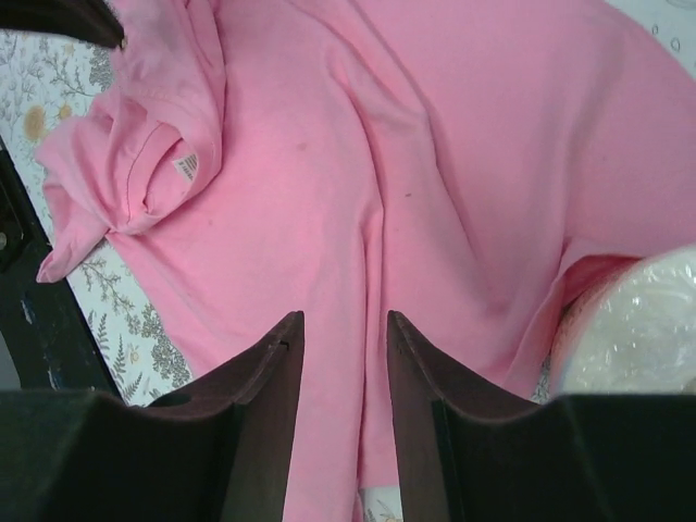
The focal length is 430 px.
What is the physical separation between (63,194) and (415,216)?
34.7 centimetres

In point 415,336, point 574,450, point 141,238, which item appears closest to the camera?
point 574,450

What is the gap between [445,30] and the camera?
0.27 m

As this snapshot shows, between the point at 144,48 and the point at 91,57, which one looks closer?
the point at 144,48

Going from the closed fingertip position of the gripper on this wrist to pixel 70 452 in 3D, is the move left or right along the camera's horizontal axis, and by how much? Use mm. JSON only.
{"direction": "left", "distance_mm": 19}

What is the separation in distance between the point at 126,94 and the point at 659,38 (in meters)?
0.36

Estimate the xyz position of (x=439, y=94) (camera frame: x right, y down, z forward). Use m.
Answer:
(0.058, -0.108, 0.267)

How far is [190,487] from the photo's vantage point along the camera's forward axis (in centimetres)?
5.3

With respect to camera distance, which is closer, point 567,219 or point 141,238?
point 567,219

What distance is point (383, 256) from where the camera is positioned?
27.9 cm

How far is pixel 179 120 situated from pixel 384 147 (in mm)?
159

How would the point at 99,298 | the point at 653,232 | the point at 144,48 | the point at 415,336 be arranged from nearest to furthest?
the point at 415,336 → the point at 653,232 → the point at 144,48 → the point at 99,298

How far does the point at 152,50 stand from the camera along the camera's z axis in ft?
1.08

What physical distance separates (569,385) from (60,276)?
457mm

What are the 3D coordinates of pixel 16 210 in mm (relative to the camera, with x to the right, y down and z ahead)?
(-373, -62, 476)

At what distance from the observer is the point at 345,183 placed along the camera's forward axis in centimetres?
28.6

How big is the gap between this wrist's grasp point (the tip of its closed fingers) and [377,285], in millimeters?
126

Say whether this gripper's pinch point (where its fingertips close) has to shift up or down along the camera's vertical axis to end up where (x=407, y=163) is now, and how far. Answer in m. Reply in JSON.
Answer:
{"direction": "up", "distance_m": 0.083}

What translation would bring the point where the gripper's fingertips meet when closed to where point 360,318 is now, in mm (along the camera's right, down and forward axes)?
(9, 14, 120)

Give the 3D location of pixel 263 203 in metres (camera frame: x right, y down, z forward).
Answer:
(-0.064, -0.047, 0.325)

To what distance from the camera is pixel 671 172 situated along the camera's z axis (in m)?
0.21

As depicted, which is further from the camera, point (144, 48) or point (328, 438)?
point (144, 48)

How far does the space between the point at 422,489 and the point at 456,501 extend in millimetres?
16

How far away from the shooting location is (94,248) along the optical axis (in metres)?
0.41

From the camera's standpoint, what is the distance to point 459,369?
0.09 m

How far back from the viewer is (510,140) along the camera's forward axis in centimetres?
24.8
